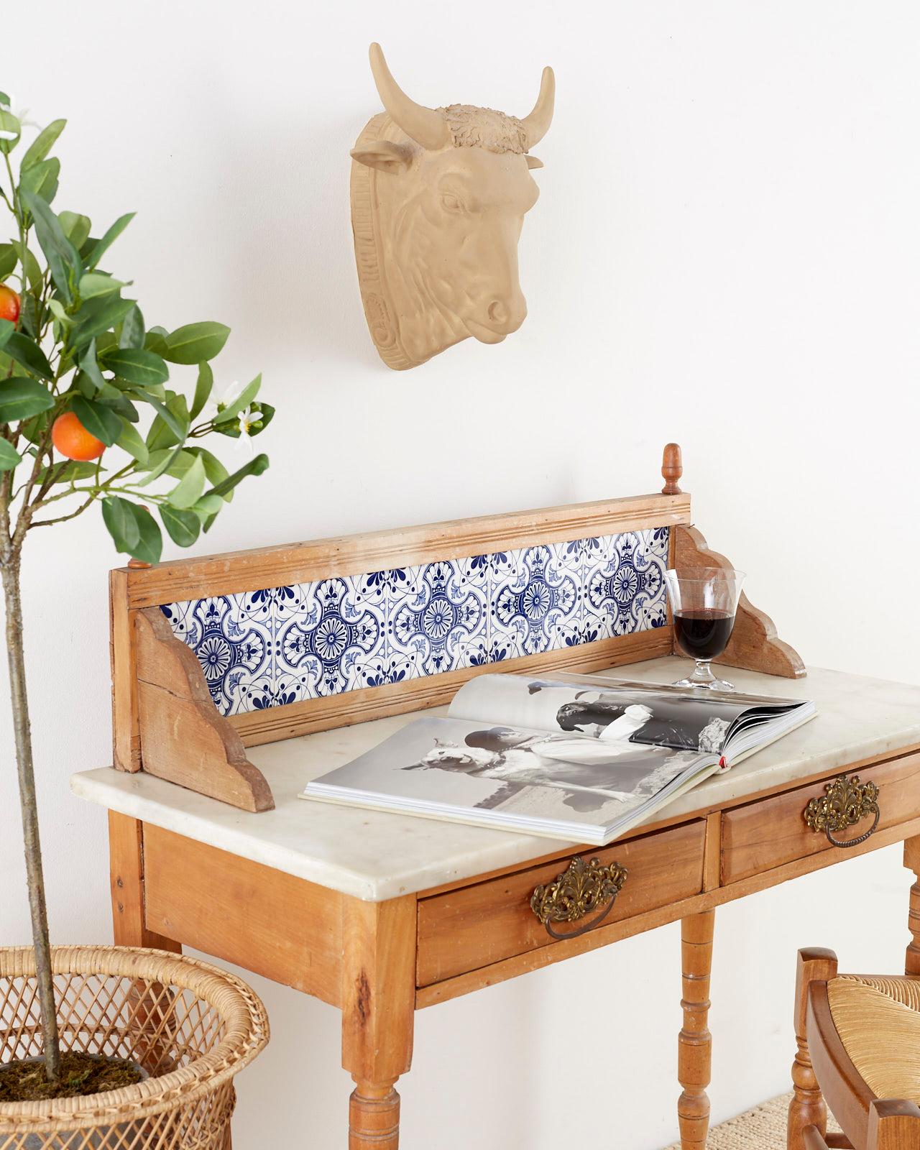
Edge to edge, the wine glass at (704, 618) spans 0.07 m.
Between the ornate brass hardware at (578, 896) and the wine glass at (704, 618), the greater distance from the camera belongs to the wine glass.
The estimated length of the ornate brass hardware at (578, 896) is 0.10 m.
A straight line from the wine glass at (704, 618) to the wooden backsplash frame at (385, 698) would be 0.40 m long.
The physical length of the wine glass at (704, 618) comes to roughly 0.15 m.
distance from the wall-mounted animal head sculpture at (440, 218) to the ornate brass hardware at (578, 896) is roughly 0.81 m
